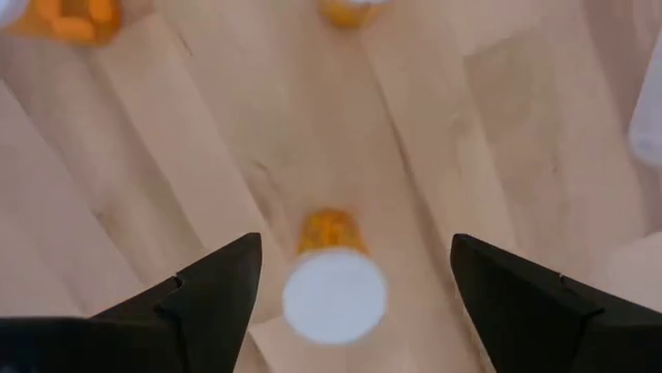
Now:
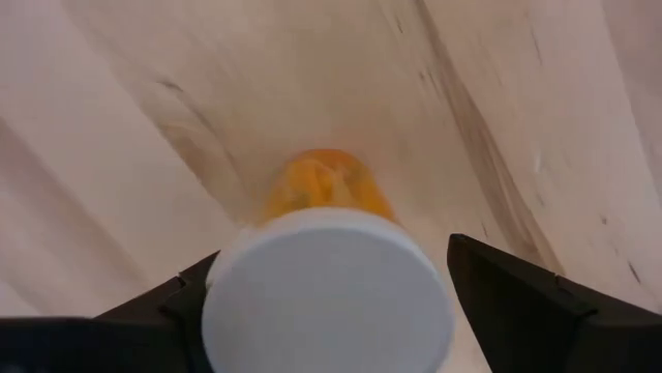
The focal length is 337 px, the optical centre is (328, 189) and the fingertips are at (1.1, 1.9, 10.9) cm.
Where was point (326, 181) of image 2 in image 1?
[335, 231]
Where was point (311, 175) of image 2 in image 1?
[327, 226]
